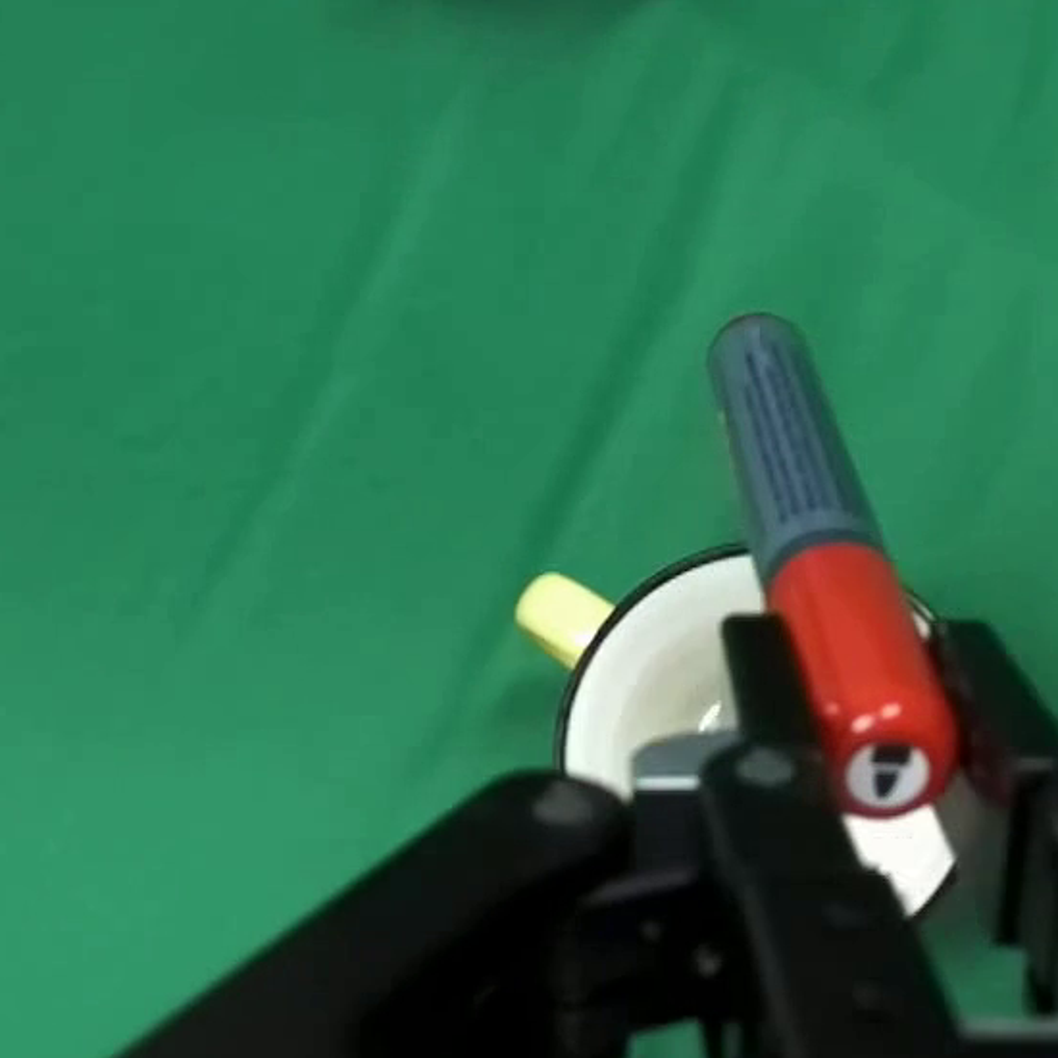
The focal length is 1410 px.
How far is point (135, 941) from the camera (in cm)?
41.7
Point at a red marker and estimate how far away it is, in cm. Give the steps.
Pixel: (831, 581)
Edge pixels: (765, 585), (879, 545)
Span in pixels = sqrt((879 - 765)^2 + (585 - 545)^2) = 121 px
Actual span ≈ 1.5 cm
Distance from the camera = focal length * actual span / span in pixels = 1410 * 1.5 / 121 = 17.5 cm
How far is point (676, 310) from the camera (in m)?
0.44
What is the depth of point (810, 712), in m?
0.14
